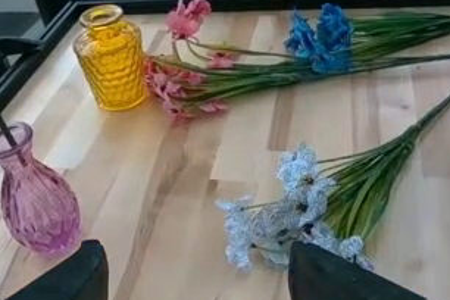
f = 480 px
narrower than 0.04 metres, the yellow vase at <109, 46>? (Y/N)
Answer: N.
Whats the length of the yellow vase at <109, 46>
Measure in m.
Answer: About 0.109 metres.
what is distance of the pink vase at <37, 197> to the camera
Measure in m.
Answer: About 0.361 metres.
